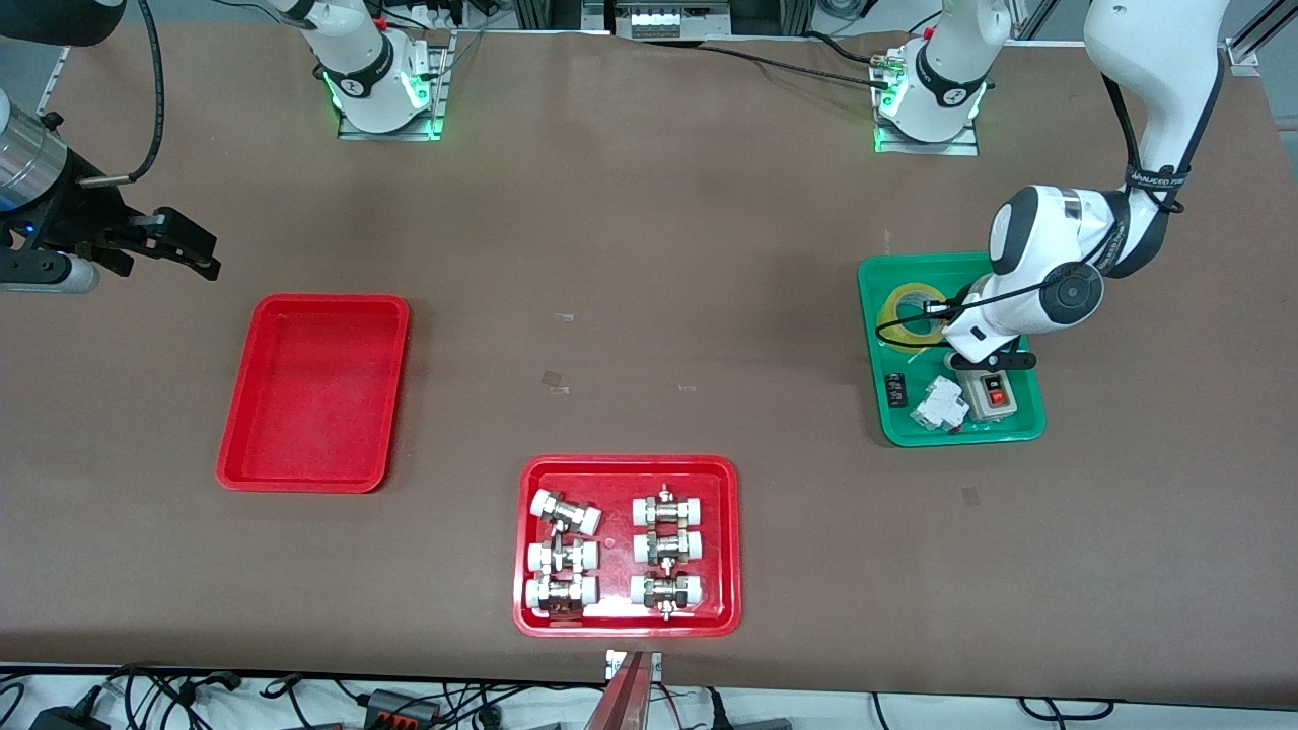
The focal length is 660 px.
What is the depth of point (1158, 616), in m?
0.991
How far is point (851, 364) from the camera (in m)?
1.121
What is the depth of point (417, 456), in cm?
106.5
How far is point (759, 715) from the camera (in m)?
0.951
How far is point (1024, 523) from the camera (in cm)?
103.2
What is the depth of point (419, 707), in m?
0.933
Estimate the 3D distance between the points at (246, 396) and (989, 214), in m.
1.330
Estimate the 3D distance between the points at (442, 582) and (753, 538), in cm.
48.1
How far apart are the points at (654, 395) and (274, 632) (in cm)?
67.3
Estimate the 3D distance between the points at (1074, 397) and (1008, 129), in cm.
53.8
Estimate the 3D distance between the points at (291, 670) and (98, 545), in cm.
37.0
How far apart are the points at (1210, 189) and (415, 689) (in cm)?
162.3
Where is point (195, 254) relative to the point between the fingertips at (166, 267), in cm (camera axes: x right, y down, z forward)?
6.9, -0.3, -5.7
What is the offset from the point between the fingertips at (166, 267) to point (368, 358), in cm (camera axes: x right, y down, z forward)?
2.5, 9.0, 43.5
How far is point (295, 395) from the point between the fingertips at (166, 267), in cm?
45.1
